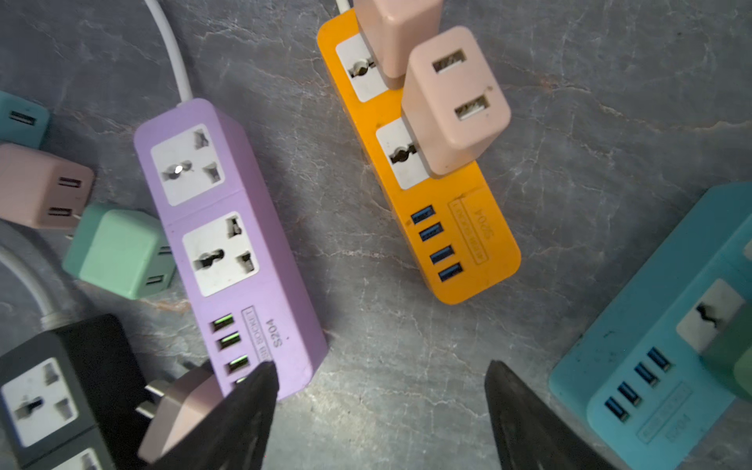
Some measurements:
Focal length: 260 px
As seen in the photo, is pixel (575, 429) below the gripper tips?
yes
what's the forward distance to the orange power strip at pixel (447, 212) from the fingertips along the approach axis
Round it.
approximately 6 cm
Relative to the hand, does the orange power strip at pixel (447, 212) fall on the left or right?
right
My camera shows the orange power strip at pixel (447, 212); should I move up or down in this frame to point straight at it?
up
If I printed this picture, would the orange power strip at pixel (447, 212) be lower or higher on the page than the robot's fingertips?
higher
